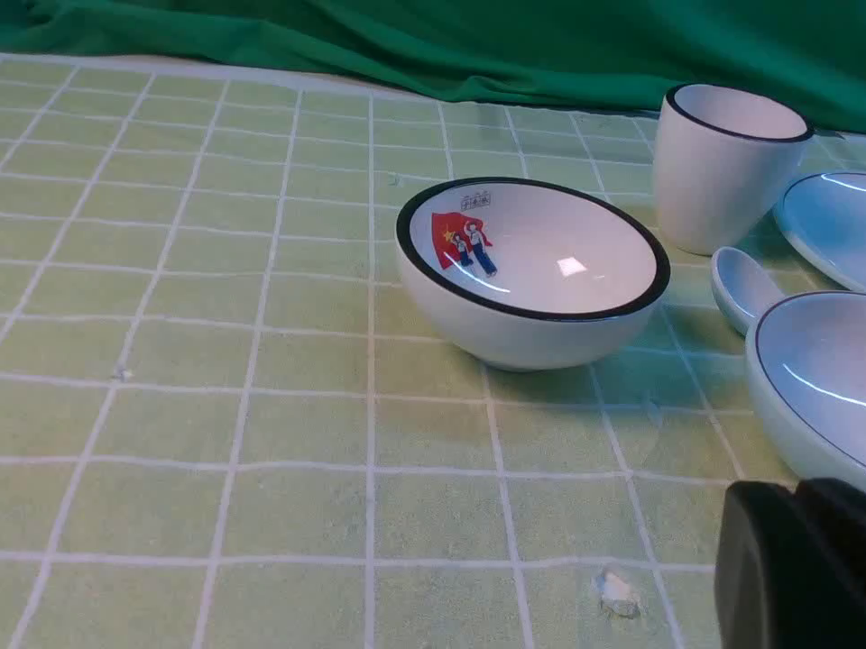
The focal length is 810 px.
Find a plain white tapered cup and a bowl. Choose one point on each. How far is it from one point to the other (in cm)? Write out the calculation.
Plain white tapered cup: at (732, 138), depth ~ 40.1 cm
Bowl: at (532, 267), depth ~ 38.6 cm
Gap in the image plane ~ 11.8 cm
Depth gap = 40.1 - 38.6 = 1.5 cm
Straight-line distance = sqrt(gap in the image plane**2 + depth gap**2) = sqrt(11.8**2 + 1.5**2) = 11.9 cm
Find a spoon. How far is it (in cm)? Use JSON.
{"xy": [745, 289], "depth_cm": 40.3}
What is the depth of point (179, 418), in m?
0.303
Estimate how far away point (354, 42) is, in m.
0.596
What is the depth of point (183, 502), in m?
0.272
